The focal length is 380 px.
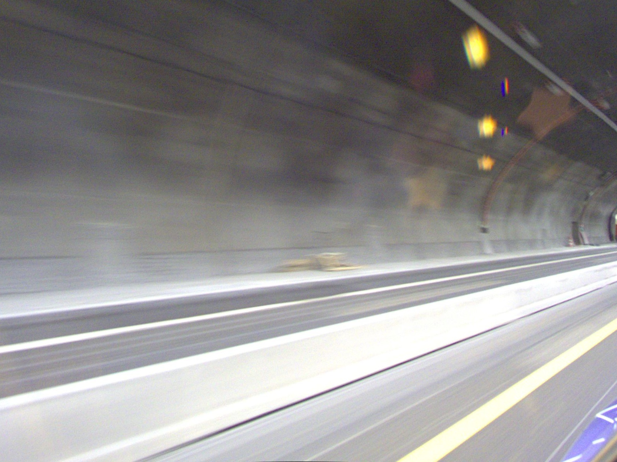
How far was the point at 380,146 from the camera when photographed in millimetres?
14321

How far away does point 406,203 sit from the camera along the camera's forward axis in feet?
55.1

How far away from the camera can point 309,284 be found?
395 inches

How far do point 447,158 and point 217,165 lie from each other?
11.2 meters

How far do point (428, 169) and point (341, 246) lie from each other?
5.90 meters

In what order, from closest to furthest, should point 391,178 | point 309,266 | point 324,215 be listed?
point 309,266 → point 324,215 → point 391,178

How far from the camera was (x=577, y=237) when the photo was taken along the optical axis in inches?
1374

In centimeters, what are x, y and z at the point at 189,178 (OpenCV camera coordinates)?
(-319, -136, 1022)

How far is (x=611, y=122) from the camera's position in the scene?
22213mm

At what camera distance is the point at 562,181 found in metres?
27.7

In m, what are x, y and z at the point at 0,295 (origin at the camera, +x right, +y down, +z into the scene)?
(-6.01, 1.22, 7.37)

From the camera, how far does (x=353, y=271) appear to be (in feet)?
40.6

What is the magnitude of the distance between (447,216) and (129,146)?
1530cm

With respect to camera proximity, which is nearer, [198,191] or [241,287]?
[241,287]

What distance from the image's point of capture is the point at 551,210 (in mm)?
28987

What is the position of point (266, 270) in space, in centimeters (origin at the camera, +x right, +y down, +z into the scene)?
(-129, 116, 1169)

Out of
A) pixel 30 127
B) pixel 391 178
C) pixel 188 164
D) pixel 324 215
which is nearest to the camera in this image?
pixel 30 127

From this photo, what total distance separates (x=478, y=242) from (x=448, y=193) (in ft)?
13.7

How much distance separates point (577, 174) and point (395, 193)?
2038 cm

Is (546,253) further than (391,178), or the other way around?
(546,253)

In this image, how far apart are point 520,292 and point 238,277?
6.72 m

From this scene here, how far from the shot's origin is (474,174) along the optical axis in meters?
19.7
